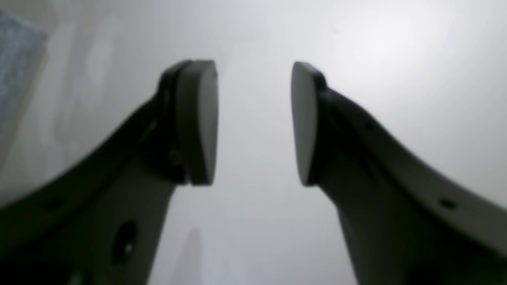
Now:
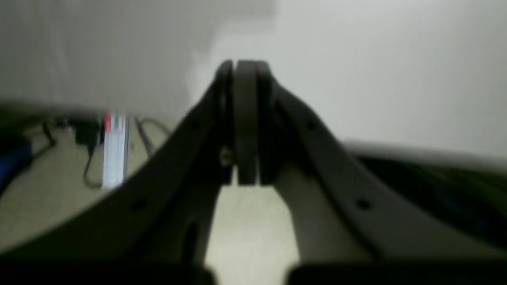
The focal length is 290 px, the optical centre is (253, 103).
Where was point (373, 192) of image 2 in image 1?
on the gripper
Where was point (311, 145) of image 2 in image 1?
on the gripper
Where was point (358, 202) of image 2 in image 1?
on the gripper
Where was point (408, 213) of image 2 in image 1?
on the gripper
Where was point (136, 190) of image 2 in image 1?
on the gripper
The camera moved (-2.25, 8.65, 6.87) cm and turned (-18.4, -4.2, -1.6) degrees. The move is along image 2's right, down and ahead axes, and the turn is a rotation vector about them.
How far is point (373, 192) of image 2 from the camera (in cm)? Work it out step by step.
Match in image 1: it moves with the camera, so can't triangulate
Depth ≈ 6.1 cm
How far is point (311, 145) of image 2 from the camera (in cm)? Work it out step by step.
Match in image 1: it moves with the camera, so can't triangulate
Depth ≈ 7.5 cm
